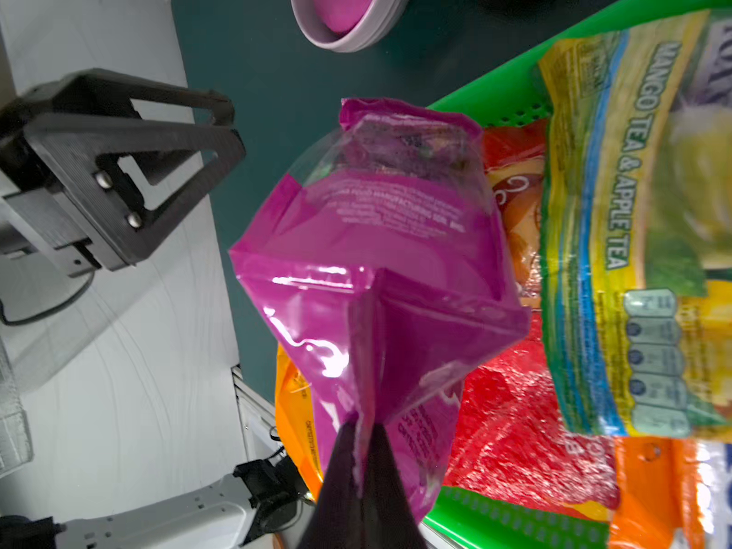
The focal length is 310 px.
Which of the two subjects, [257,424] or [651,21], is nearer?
[651,21]

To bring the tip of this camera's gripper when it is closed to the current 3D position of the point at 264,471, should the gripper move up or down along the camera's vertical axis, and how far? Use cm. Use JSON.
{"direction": "down", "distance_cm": 21.7}

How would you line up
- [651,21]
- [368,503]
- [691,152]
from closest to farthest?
1. [368,503]
2. [691,152]
3. [651,21]

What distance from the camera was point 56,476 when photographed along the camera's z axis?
0.520 meters

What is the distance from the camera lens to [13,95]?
0.409 ft

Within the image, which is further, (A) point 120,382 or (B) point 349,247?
(A) point 120,382

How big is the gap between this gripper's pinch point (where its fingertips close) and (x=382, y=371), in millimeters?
28

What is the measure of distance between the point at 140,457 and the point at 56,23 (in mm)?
726

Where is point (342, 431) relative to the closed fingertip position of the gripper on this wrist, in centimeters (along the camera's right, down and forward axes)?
(-0.3, -1.2, -1.8)

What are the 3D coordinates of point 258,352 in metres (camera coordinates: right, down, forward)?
(-0.213, 0.142, 0.604)

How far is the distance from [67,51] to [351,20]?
520mm

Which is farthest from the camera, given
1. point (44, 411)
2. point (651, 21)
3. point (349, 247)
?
point (44, 411)

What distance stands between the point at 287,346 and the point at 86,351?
645 millimetres

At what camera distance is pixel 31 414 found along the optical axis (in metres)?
0.485

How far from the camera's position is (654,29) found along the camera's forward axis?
11.8cm

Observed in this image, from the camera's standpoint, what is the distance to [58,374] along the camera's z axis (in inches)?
19.71

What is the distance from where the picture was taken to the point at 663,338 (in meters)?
0.109

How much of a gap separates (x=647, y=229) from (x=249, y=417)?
76.7 centimetres

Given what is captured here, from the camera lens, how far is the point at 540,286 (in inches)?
5.59

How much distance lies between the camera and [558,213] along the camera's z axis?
0.425ft

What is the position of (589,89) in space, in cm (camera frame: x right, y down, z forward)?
(9.2, -7.1, 12.9)

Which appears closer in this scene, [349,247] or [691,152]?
[349,247]

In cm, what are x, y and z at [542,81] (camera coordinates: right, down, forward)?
(8.4, -8.6, 14.9)

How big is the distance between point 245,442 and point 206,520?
44.6 cm

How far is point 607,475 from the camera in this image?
0.157 m

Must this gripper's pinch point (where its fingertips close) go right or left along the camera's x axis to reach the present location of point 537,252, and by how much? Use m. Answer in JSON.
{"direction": "right", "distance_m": 0.082}

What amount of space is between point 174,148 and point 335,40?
184 mm
